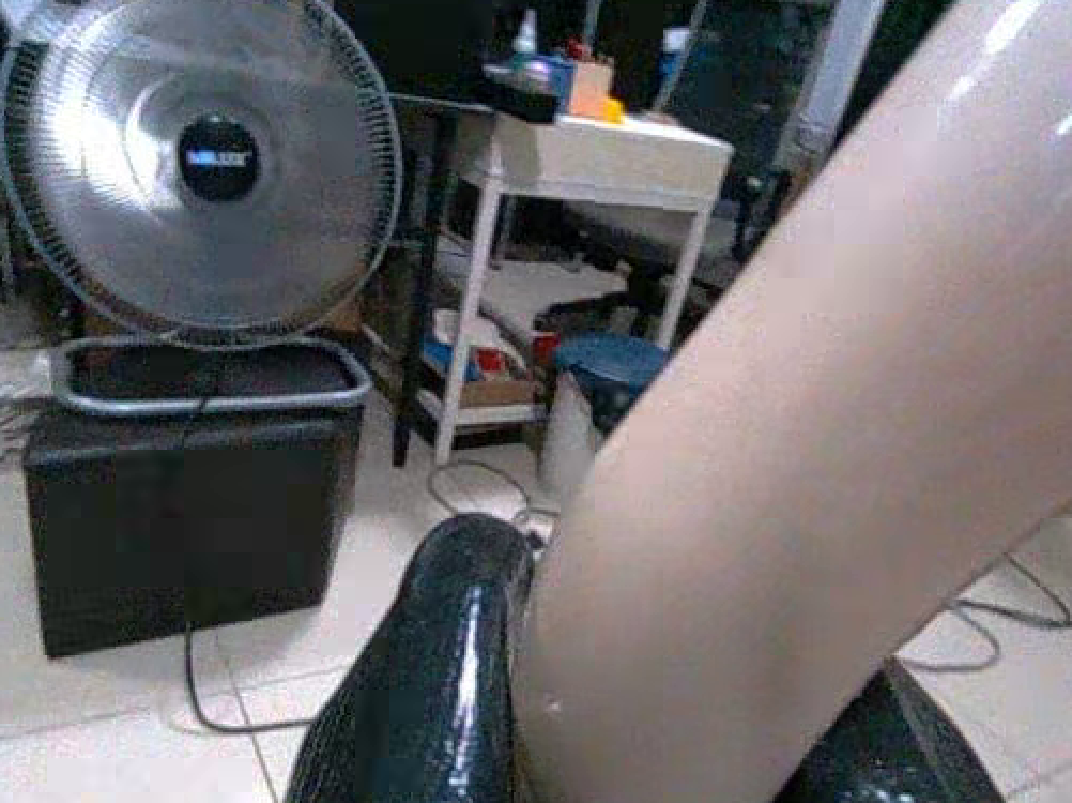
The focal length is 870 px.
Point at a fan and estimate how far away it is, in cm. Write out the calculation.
Location: (195, 129)
Endpoints: (9, 192), (399, 192)
Apparent size = 399 - 9 = 390 px
True size: about 40.7 cm
Distance = focal length * true size / apparent size = 870 * 40.7 / 390 = 90.8 cm
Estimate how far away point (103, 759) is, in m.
0.927
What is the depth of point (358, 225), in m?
1.023
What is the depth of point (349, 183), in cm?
100.6
